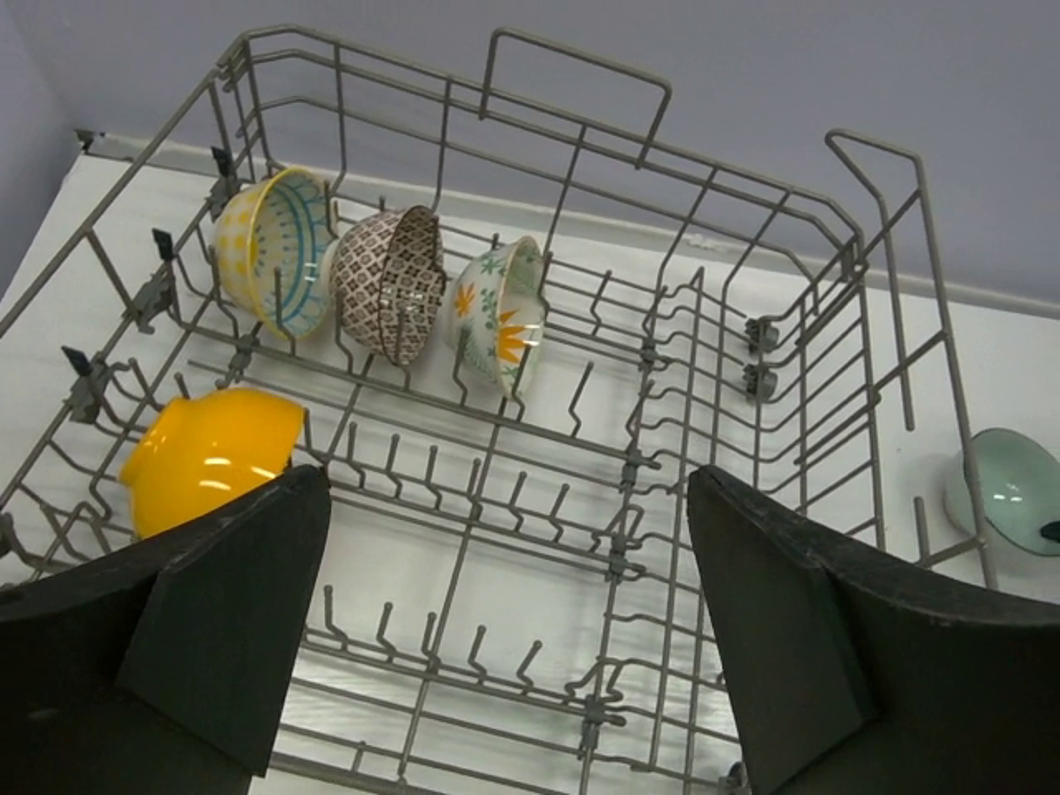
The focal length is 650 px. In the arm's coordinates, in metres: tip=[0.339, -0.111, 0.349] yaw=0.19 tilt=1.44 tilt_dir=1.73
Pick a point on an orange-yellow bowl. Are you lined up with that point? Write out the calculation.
Orange-yellow bowl: pixel (211, 448)
Where the gripper would land, going straight down: (425, 677)
Offset right in the image ~ -0.119 m
Offset up in the image ~ 0.084 m
Image right, in the arm's axes = (cos(yaw), sin(yaw)) = (cos(0.19), sin(0.19)) = (0.982, 0.189)
Image up, in the arm's axes = (-sin(yaw), cos(yaw)) = (-0.189, 0.982)
Move = offset right * image right + offset up * image up = -0.119 * (0.982, 0.189) + 0.084 * (-0.189, 0.982) = (-0.133, 0.060) m
Target = tip + move = (0.339, -0.111) + (-0.133, 0.060) = (0.206, -0.051) m
Distance to move = sqrt((-0.133)**2 + 0.060**2) = 0.146 m
Lined up (within 0.02 m)? 0.146 >= 0.02, so no
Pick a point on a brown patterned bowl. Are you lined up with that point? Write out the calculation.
Brown patterned bowl: pixel (388, 277)
Where the gripper would land, going straight down: (425, 677)
Offset right in the image ~ -0.050 m
Offset up in the image ~ 0.232 m
Image right, in the arm's axes = (cos(yaw), sin(yaw)) = (cos(0.19), sin(0.19)) = (0.982, 0.189)
Image up, in the arm's axes = (-sin(yaw), cos(yaw)) = (-0.189, 0.982)
Move = offset right * image right + offset up * image up = -0.050 * (0.982, 0.189) + 0.232 * (-0.189, 0.982) = (-0.093, 0.218) m
Target = tip + move = (0.339, -0.111) + (-0.093, 0.218) = (0.246, 0.107) m
Distance to move = sqrt((-0.093)**2 + 0.218**2) = 0.237 m
Lined up (within 0.02 m)? 0.237 >= 0.02, so no
